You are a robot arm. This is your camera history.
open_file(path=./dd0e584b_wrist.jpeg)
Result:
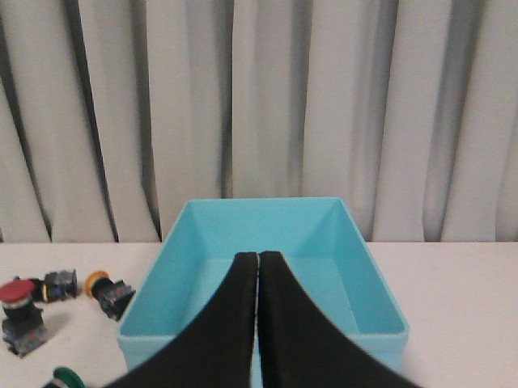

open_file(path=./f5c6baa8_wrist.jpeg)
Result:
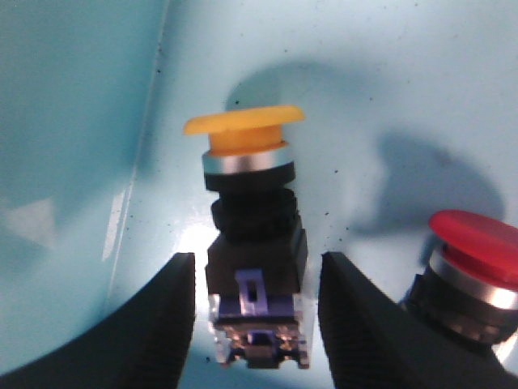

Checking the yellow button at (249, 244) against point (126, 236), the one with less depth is the yellow button at (249, 244).
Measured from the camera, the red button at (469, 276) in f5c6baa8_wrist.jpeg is 0.11 m away.
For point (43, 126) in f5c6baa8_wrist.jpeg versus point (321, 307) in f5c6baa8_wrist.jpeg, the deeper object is point (43, 126) in f5c6baa8_wrist.jpeg.
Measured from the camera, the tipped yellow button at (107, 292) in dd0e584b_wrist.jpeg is 0.52 m away.
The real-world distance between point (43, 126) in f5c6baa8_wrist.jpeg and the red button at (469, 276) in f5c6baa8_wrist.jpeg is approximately 0.13 m.
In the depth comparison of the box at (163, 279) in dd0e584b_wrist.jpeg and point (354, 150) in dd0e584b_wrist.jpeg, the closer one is the box at (163, 279) in dd0e584b_wrist.jpeg.
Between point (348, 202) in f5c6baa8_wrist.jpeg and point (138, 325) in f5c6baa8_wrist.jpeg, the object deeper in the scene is point (348, 202) in f5c6baa8_wrist.jpeg.
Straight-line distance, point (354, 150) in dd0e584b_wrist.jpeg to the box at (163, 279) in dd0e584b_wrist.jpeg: 0.35 m.
